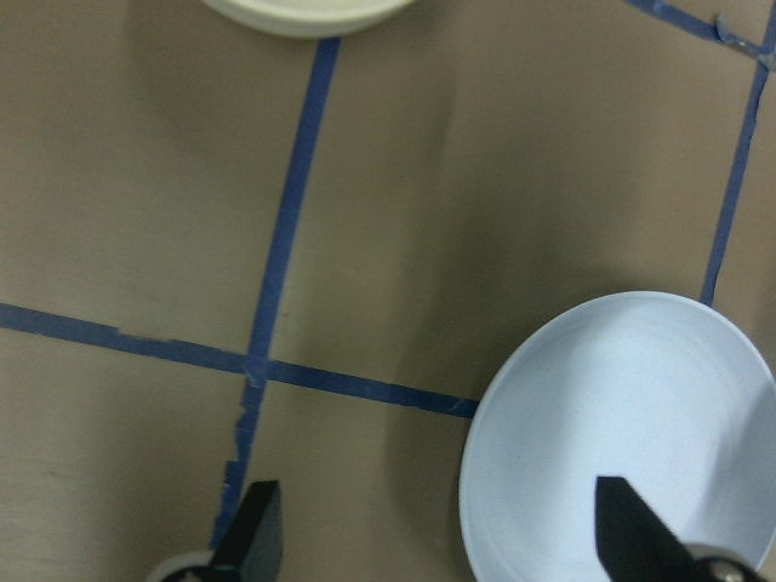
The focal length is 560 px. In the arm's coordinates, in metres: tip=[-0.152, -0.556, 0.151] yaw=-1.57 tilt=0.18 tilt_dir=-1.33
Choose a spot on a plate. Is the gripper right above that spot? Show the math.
Plate: at (639, 387)
Spot straight below the gripper: (367, 381)
Error right in the picture: about 0.164 m
Error up in the picture: about -0.010 m
Picture right, in the arm's axes = (cos(yaw), sin(yaw)) = (cos(-1.57), sin(-1.57)) = (0.001, -1.000)
Picture up, in the arm's axes = (-sin(yaw), cos(yaw)) = (1.000, 0.001)
Move = error right * picture right + error up * picture up = 0.164 * (0.001, -1.000) + (-0.010) * (1.000, 0.001) = (-0.010, -0.164) m
Goal = tip + move = (-0.152, -0.556) + (-0.010, -0.164) = (-0.162, -0.720) m
Distance to move = sqrt((-0.010)^2 + (-0.164)^2) = 0.164 m
Lined up (within 0.02 m)? 0.164 >= 0.02, so no
